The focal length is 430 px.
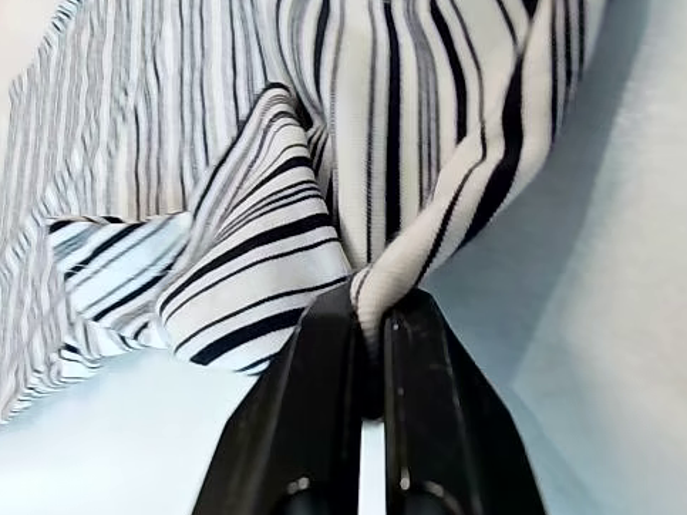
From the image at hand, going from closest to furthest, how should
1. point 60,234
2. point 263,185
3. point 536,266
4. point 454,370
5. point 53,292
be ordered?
point 454,370 → point 536,266 → point 263,185 → point 60,234 → point 53,292

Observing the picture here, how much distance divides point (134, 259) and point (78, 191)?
0.493 ft

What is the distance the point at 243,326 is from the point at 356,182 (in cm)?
4.5

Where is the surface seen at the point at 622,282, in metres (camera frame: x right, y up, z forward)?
(0.054, -0.005, 0.079)

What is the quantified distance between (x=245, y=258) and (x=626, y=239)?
0.088 meters

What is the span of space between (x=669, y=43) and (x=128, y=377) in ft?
0.739

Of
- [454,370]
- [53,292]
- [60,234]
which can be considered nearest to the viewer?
[454,370]

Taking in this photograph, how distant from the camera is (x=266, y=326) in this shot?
0.104 meters

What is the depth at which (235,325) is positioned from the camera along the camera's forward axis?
4.24 inches

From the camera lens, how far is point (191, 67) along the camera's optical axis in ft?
0.706

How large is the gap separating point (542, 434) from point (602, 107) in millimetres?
68

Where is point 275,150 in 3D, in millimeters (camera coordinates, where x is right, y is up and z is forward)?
(-19, 30, 126)

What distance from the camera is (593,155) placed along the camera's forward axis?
84 millimetres

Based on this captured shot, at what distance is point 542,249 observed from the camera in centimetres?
8.8

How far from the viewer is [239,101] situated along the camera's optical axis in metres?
0.177

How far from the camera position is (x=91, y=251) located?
0.585 feet

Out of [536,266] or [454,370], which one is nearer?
[454,370]

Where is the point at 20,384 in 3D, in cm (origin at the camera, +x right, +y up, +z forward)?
(-19.8, -7.9, 28.4)

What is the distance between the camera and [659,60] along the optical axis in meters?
0.081

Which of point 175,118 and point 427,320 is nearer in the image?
point 427,320

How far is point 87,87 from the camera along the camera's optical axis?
318 mm

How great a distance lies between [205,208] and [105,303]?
0.072m
